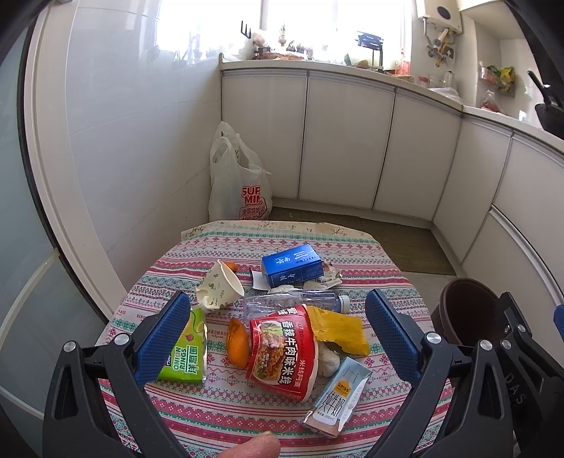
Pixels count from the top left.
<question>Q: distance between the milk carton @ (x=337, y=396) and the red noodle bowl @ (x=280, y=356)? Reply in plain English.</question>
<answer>About 4.1 inches, straight-line.</answer>
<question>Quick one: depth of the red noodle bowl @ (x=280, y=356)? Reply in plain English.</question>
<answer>Somewhere near 9.0 inches.</answer>
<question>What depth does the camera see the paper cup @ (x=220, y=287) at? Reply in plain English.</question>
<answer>13.0 inches.</answer>
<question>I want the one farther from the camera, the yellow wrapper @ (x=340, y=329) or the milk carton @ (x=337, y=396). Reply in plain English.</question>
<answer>the yellow wrapper</answer>
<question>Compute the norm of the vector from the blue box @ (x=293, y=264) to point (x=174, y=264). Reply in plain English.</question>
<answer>~11.0 inches</answer>
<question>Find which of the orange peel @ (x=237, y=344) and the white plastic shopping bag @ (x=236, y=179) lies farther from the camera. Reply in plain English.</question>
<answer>The white plastic shopping bag lies farther out.</answer>
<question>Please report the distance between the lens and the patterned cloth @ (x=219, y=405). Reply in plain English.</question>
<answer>Maybe 8.7 inches.</answer>
